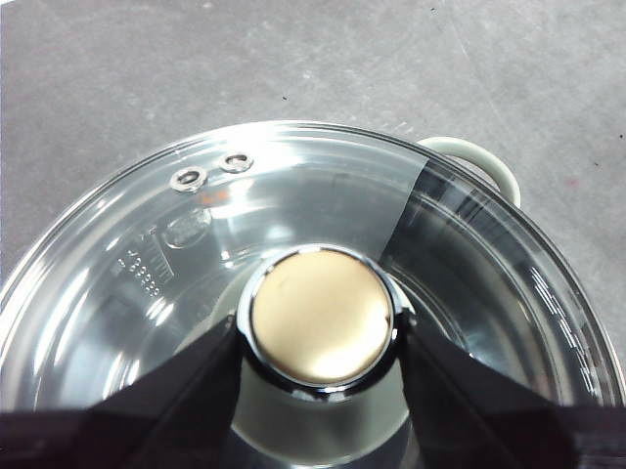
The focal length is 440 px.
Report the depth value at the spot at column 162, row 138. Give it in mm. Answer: Approximately 401 mm.
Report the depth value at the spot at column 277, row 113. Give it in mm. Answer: Approximately 426 mm.
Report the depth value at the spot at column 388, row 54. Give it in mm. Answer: Approximately 481 mm.
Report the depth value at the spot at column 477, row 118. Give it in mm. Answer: Approximately 442 mm.
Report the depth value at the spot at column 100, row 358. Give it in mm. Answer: Approximately 187 mm.
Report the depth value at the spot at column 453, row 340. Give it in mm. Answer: Approximately 229 mm.
